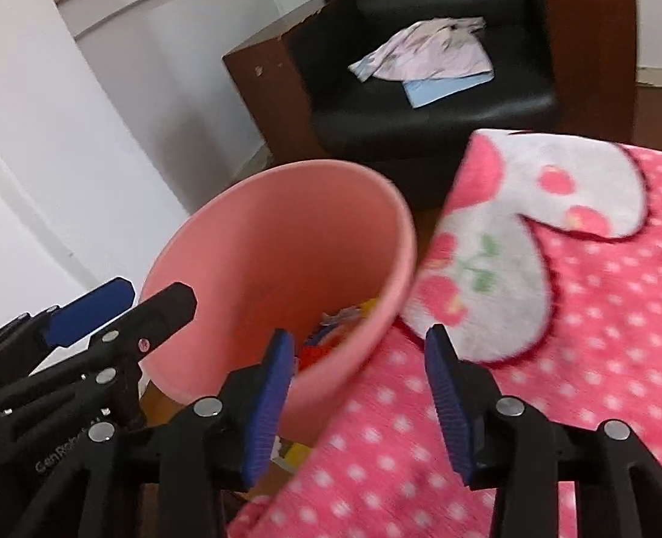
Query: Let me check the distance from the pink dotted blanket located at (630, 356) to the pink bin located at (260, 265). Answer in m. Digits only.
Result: 0.336
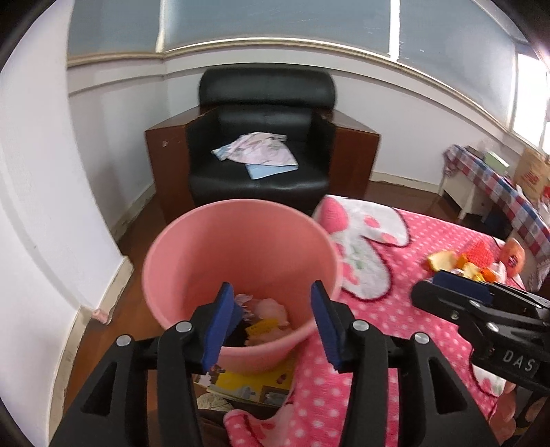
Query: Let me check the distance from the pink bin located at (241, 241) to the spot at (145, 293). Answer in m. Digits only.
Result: 0.179
